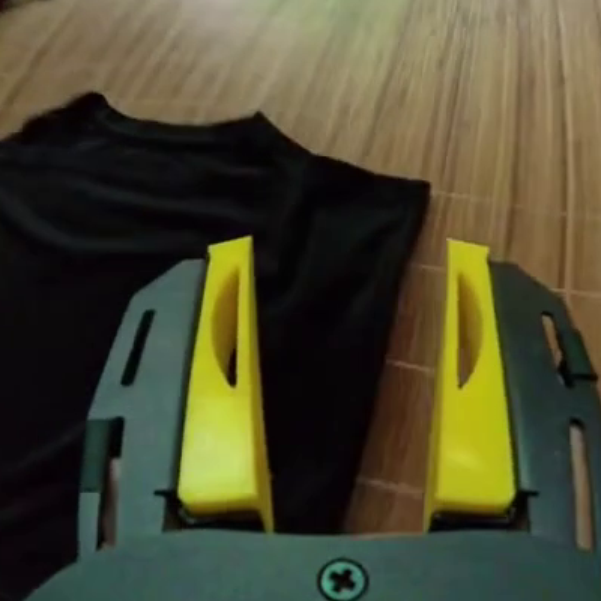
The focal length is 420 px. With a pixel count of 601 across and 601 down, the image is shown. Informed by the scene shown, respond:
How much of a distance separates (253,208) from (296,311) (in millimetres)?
84

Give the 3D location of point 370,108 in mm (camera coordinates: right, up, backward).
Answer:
(52, 147, -297)

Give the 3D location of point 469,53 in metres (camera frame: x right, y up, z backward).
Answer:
(0.138, 0.207, -0.293)

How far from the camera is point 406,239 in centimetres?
25.4

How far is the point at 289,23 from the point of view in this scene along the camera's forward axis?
0.352 m

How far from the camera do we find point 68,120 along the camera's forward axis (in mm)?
381

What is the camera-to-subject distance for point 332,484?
8.48 inches

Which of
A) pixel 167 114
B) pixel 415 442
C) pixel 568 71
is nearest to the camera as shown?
pixel 415 442

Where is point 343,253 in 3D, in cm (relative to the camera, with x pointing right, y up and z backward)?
(2.6, 2.9, -25.6)

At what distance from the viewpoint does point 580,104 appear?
0.253 metres

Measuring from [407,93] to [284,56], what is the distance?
0.404ft

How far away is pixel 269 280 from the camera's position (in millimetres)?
263

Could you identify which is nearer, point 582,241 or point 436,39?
point 582,241

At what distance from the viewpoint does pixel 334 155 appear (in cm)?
29.1

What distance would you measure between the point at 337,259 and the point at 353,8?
0.270 metres

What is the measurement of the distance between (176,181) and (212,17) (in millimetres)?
221

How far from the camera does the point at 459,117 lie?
277 millimetres

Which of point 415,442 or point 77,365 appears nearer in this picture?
point 415,442

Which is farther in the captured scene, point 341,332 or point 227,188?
point 227,188

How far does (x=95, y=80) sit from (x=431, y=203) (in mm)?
392

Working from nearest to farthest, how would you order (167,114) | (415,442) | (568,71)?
1. (415,442)
2. (568,71)
3. (167,114)

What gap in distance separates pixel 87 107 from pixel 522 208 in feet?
1.369

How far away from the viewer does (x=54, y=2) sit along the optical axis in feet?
1.723
